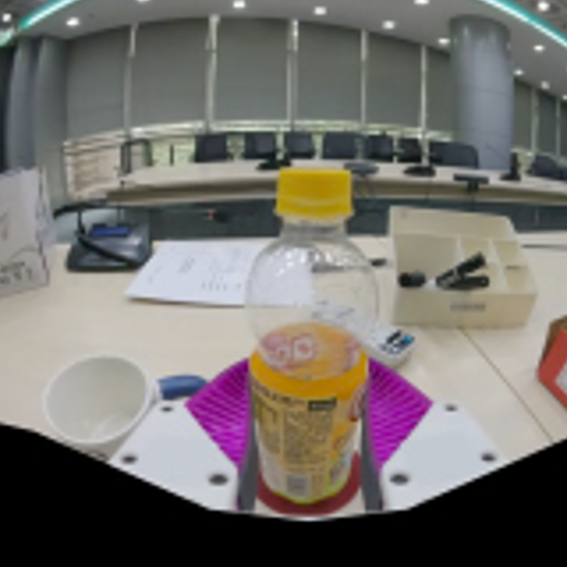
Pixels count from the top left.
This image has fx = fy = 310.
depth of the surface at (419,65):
4.53 meters
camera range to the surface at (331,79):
4.45 meters
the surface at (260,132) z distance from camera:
4.24 meters
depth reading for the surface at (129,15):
2.77 meters
